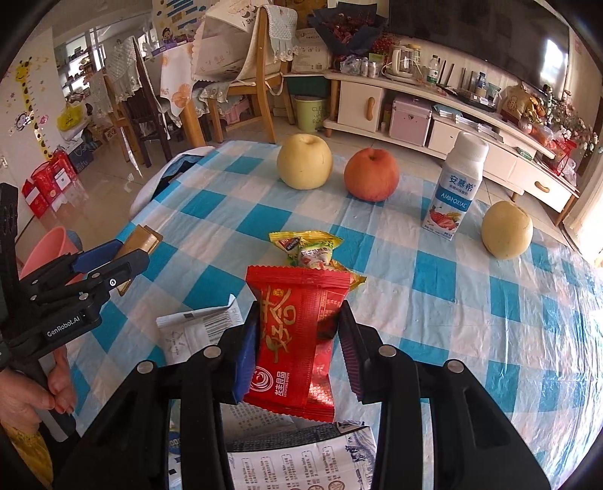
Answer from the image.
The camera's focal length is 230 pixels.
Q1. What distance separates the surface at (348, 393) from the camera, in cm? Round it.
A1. About 17 cm.

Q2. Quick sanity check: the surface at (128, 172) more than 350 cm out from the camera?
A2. No.

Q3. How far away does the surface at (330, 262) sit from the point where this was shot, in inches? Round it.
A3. About 9 in.

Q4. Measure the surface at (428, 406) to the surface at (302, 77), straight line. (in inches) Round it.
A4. About 63 in.

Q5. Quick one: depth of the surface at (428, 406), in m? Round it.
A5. About 0.15 m.

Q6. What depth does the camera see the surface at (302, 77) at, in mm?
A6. About 1168 mm.

